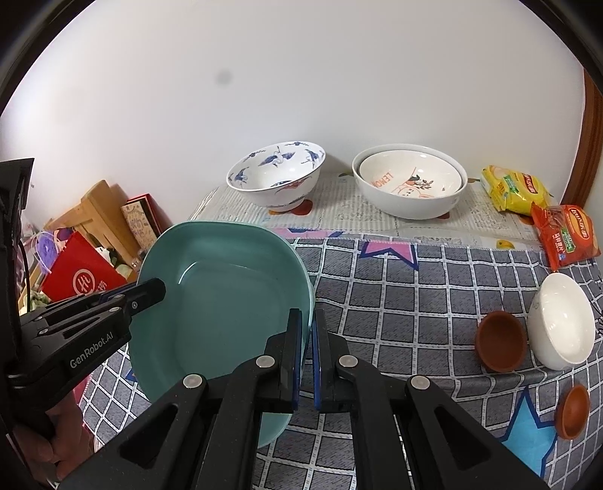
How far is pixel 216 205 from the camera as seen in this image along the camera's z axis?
476 millimetres

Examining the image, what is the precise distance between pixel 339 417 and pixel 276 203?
31.5cm

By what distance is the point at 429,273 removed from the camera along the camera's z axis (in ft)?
0.884

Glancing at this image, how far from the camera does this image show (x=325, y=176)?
472mm

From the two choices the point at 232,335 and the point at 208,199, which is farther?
the point at 208,199

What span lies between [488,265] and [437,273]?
85mm

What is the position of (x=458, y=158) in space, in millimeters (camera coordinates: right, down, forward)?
(321, -207, 380)

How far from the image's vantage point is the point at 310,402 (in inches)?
7.67

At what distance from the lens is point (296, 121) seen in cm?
40.9

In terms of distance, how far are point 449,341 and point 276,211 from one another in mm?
349

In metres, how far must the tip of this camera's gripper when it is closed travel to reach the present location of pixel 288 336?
0.036

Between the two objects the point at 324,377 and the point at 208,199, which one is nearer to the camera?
the point at 324,377

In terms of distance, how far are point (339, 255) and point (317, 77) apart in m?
0.329

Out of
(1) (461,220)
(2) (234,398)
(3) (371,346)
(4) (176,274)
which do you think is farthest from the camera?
(1) (461,220)

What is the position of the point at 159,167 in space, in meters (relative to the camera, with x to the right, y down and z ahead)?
(-0.422, -0.259, 0.537)

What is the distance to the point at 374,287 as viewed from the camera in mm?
277

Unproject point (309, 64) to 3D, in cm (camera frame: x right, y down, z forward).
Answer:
(0.6, -34.8, 31.4)

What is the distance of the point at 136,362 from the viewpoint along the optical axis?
0.427 ft

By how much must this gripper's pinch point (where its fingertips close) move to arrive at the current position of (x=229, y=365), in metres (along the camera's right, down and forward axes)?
(-0.053, 0.037, 0.010)

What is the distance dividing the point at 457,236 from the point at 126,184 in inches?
36.75

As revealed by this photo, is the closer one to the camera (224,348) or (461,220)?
(224,348)

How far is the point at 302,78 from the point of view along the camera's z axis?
0.339 meters

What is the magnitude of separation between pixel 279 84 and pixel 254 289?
0.403 m

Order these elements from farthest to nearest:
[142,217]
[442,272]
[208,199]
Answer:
1. [142,217]
2. [208,199]
3. [442,272]

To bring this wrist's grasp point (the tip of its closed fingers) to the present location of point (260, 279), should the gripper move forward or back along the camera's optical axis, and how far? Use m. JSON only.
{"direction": "forward", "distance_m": 0.026}

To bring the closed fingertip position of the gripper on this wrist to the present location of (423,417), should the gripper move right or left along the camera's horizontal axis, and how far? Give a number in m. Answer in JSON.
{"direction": "right", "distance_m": 0.033}

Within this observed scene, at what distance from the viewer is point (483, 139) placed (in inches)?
12.98
